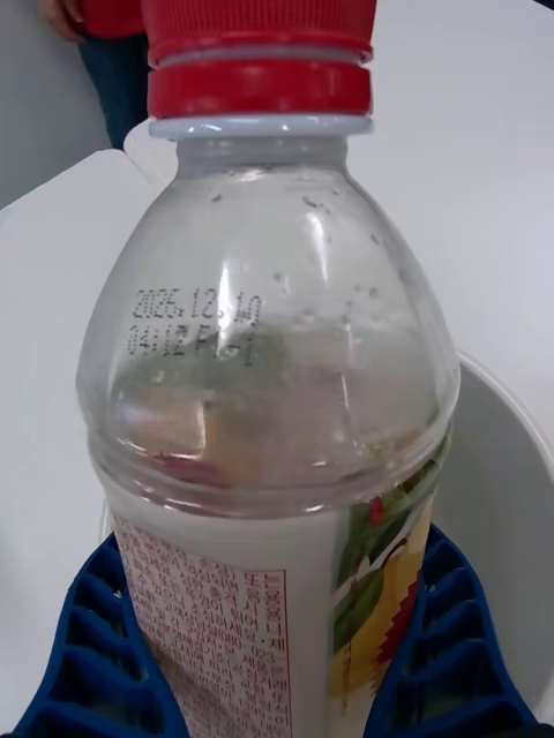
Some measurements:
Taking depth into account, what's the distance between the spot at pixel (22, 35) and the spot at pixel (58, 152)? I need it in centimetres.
about 27.4 cm

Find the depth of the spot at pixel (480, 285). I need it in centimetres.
about 47.9 cm

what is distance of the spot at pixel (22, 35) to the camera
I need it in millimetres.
about 1037 mm

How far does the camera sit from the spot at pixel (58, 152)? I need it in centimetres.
about 125.5 cm

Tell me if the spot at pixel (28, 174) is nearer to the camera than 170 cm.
yes

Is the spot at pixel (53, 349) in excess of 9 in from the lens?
yes

